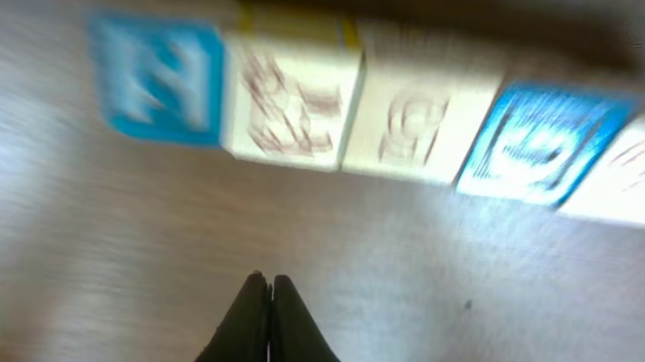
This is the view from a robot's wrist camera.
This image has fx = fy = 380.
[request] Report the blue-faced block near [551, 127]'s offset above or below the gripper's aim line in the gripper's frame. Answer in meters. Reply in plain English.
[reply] The up/down offset of the blue-faced block near [551, 127] from the tool axis, in the gripper's own frame, is 0.041 meters up.
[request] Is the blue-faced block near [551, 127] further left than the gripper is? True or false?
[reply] false
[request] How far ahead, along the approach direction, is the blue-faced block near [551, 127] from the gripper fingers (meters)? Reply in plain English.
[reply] The gripper's remaining advance to be level with the blue-faced block near [551, 127] is 0.008 meters.
